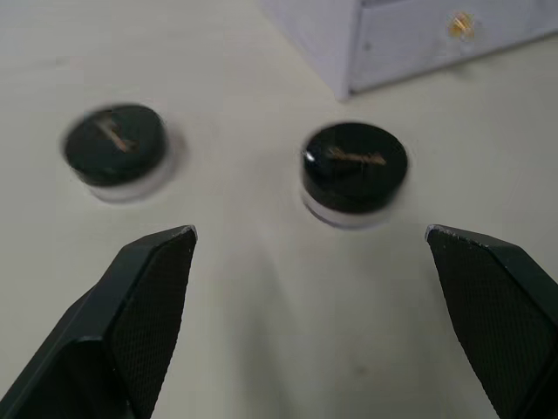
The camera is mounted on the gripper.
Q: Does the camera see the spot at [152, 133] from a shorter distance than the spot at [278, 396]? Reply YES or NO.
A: NO
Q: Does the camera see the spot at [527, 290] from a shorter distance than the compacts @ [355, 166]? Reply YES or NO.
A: YES
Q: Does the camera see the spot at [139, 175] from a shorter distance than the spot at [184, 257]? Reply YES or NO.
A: NO
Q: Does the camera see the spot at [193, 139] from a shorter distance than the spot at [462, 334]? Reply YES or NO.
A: NO
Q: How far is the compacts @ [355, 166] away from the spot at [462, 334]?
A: 9.4 cm
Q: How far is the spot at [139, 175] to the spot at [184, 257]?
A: 10.2 cm
